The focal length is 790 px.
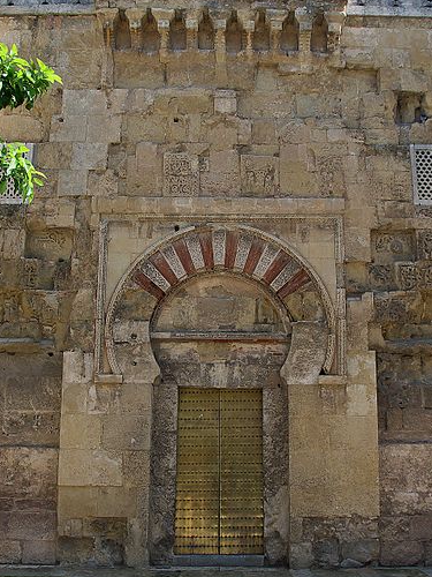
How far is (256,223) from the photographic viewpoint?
9.41m

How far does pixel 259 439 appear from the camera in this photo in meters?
9.13

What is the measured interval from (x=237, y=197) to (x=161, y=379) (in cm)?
231

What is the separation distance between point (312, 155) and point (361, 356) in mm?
2500

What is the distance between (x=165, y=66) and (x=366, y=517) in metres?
5.90

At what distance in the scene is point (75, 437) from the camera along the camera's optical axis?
8.91 m

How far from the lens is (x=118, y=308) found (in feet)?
30.2

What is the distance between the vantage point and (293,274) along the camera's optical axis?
30.5 feet

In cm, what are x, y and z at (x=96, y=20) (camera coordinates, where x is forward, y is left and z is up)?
(995, 150, 336)

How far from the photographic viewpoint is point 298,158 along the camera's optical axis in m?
9.63

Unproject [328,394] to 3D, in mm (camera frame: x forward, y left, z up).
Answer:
(8997, -1280, -1195)

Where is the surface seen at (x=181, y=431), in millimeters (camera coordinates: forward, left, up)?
(9145, 398, -1638)

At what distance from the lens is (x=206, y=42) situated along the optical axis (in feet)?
32.7

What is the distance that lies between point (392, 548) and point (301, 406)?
1.85 m

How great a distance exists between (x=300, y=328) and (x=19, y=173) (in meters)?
3.71

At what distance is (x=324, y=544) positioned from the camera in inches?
342

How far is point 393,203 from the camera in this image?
9.58m

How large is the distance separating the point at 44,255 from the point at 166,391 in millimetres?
2209
